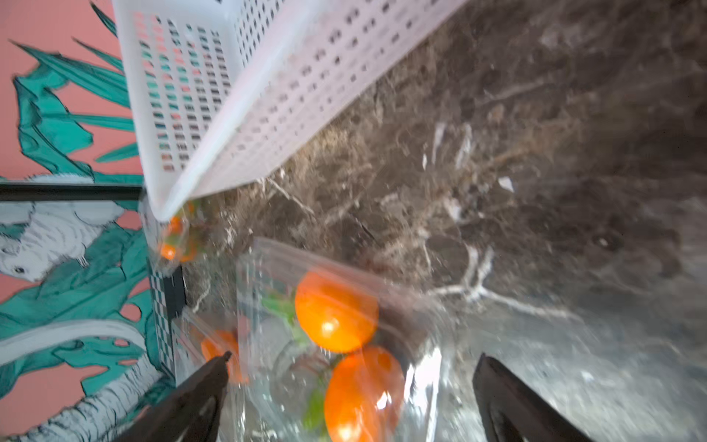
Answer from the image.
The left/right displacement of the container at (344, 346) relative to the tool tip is 5 mm left.
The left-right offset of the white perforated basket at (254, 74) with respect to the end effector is 38 mm left.
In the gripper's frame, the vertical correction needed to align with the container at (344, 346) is 61 mm down.
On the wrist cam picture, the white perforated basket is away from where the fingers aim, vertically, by 94 mm up.
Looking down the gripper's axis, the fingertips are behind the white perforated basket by 48 mm.
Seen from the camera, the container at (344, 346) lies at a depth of 176 mm.
